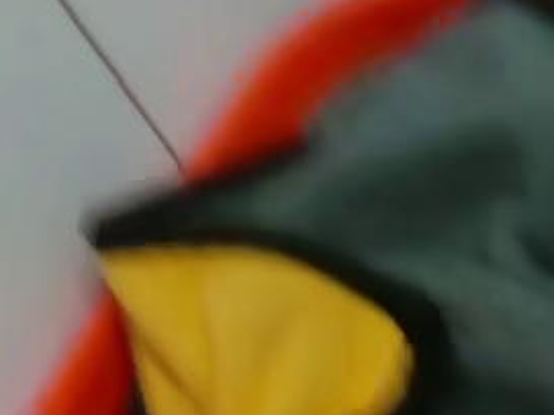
hey which is further back, the towel at [546, 301] or the point at [295, 125]
Use a full sentence.
Answer:
Of the two, the towel at [546, 301] and the point at [295, 125], the farther is the point at [295, 125].
i need the depth for the point at [31, 135]
Tell me briefly.
Answer:
The camera depth at the point at [31, 135] is 0.327 meters.
What's the range from the camera to the point at [101, 336]? Use a full sentence.
Answer:
The point at [101, 336] lies at roughly 0.335 meters from the camera.
Estimate the true distance between the point at [31, 135] and the towel at [546, 301]. Use a full sentence.
Answer:
As the crow flies, the point at [31, 135] to the towel at [546, 301] is 0.138 meters.
